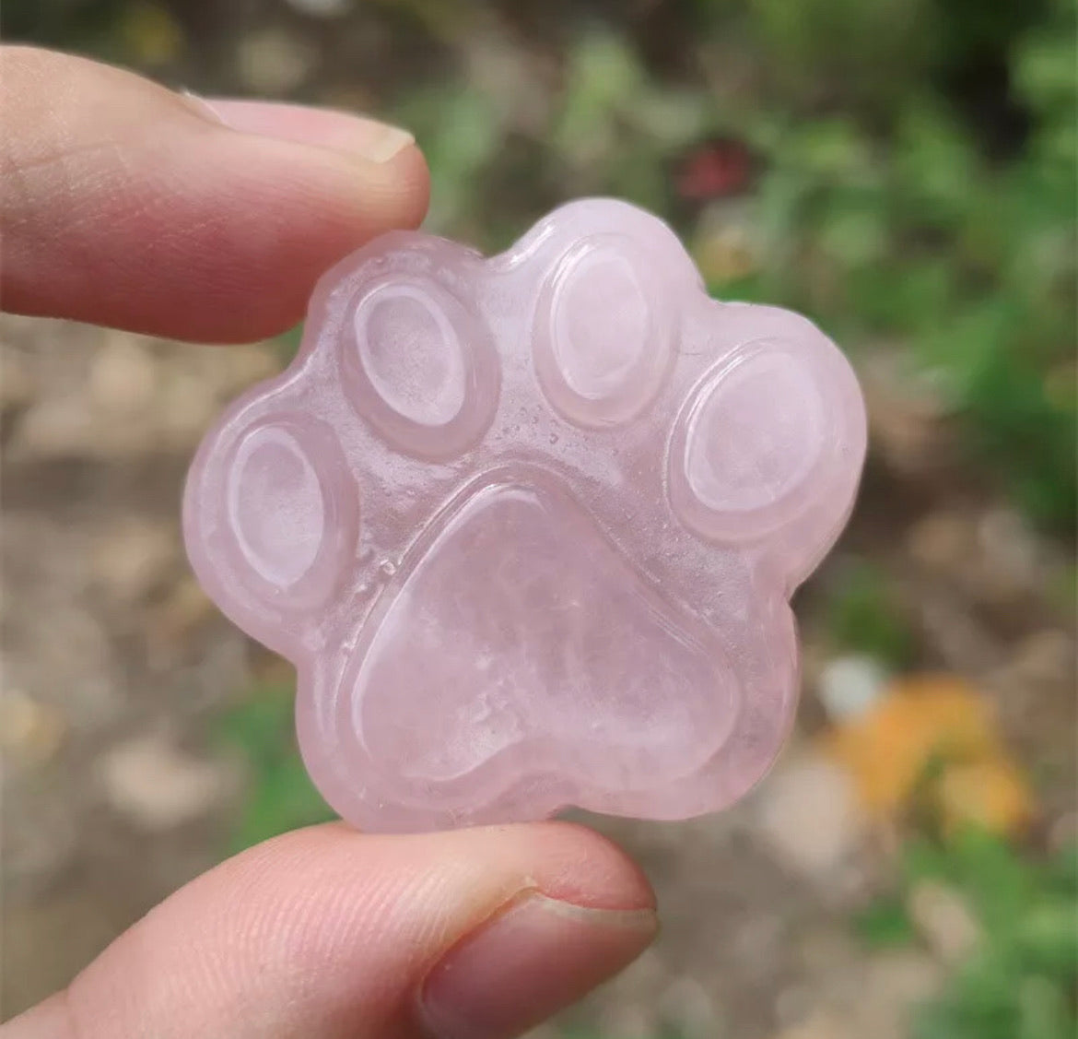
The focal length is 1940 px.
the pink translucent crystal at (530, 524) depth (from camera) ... 11.0 centimeters
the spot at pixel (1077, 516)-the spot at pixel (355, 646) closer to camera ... the spot at pixel (355, 646)
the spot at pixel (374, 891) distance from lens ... 10.4 centimeters
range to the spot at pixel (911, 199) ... 15.6 centimeters
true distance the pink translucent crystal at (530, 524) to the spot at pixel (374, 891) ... 2.2 centimeters
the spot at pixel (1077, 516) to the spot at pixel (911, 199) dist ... 3.0 centimeters
